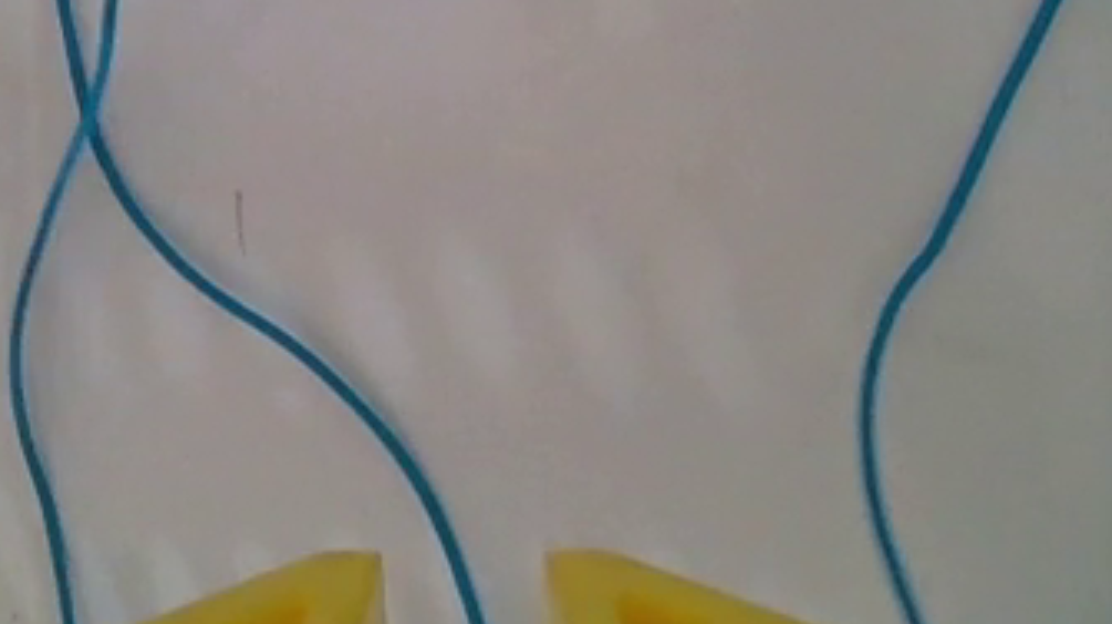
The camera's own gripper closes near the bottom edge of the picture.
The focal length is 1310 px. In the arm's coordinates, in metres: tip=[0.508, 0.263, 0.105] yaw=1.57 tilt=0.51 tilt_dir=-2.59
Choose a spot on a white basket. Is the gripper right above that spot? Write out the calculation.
White basket: pixel (562, 91)
Spot straight below the gripper: (635, 376)
Offset right in the picture ≈ -0.009 m
Offset up in the picture ≈ 0.038 m
Picture right, in the arm's axes = (cos(yaw), sin(yaw)) = (cos(1.57), sin(1.57)) = (0.001, 1.000)
Picture up, in the arm's axes = (-sin(yaw), cos(yaw)) = (-1.000, 0.001)
Move = offset right · picture right + offset up · picture up = -0.009 · (0.001, 1.000) + 0.038 · (-1.000, 0.001) = (-0.038, -0.009) m
Target = tip + move = (0.508, 0.263) + (-0.038, -0.009) = (0.470, 0.254) m
Length of the move = √((-0.038)² + (-0.009)²) = 0.039 m
Lined up (within 0.02 m)? 0.039 ≥ 0.02, so no
